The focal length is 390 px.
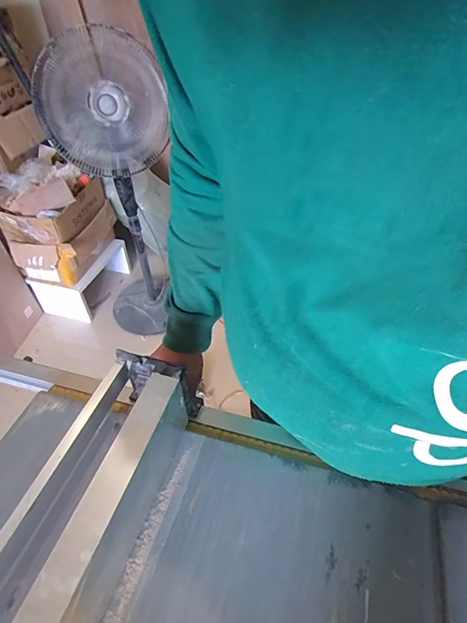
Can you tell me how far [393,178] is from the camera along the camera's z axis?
190mm

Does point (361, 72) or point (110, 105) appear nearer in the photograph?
point (361, 72)

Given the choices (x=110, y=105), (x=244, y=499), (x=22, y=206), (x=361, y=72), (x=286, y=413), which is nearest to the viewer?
(x=361, y=72)

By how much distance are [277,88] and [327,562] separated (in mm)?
361

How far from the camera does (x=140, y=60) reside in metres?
1.151

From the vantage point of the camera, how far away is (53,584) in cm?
25.8

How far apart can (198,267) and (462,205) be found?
12.91 inches

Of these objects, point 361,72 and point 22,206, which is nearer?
point 361,72

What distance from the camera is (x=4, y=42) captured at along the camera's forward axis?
141.1 cm

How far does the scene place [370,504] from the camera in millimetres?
367

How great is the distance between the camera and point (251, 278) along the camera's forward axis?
0.280 metres

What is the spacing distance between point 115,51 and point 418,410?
1.278 meters

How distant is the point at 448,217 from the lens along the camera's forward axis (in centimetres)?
18.1

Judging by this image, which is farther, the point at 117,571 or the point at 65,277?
the point at 65,277

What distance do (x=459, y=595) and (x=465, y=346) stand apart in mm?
269

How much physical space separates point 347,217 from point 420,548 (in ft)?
1.014

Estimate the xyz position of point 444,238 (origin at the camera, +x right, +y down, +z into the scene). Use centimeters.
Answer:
(10.0, -3.5, 18.3)

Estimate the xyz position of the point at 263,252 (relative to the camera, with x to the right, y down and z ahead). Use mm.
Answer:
(20, -39, 255)

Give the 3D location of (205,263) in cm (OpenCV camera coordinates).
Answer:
(-3.4, -5.8, 46.7)

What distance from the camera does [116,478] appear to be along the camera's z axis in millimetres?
310

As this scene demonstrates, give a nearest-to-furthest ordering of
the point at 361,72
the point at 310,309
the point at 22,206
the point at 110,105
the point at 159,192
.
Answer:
1. the point at 361,72
2. the point at 310,309
3. the point at 110,105
4. the point at 22,206
5. the point at 159,192

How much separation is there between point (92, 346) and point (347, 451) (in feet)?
5.409

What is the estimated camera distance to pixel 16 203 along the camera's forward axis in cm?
146.2
